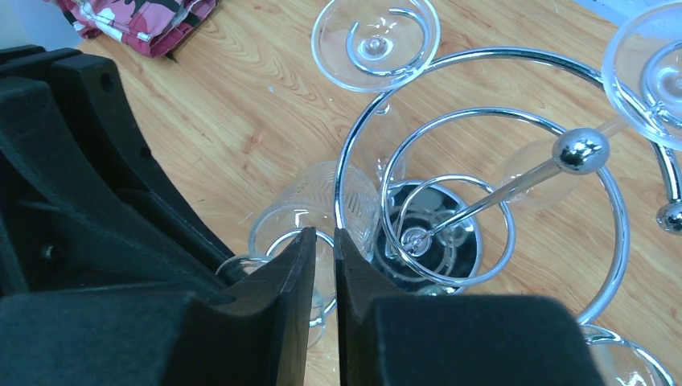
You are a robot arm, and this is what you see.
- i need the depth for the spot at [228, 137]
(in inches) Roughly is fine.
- 18 in
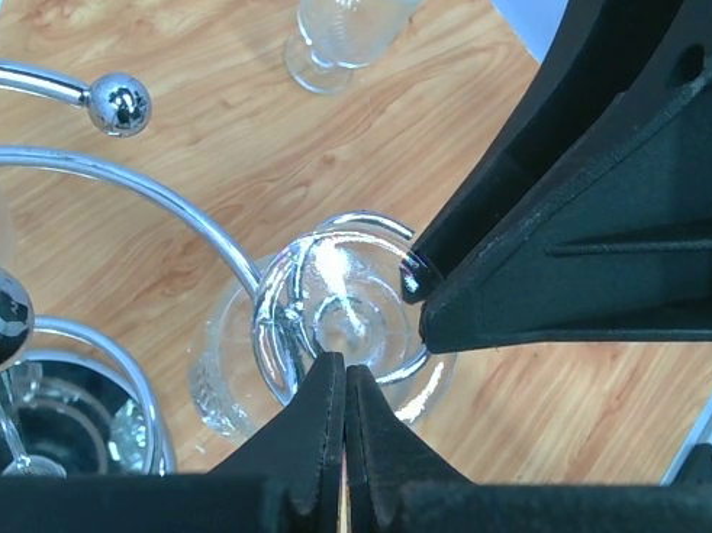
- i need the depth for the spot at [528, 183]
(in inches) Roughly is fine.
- 7 in
